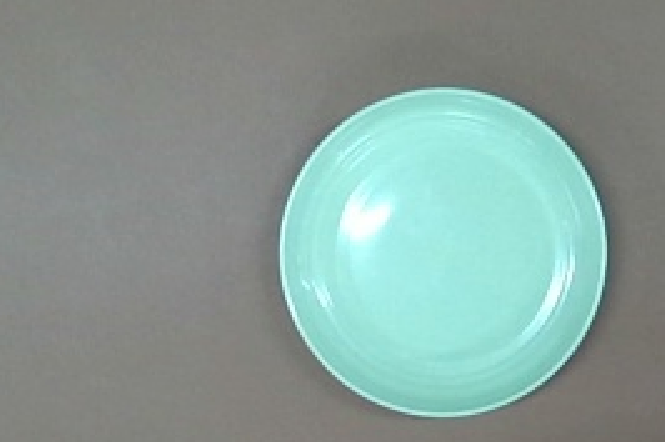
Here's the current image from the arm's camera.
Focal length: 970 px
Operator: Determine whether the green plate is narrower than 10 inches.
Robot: Yep.
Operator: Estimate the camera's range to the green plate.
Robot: 24.1 inches.
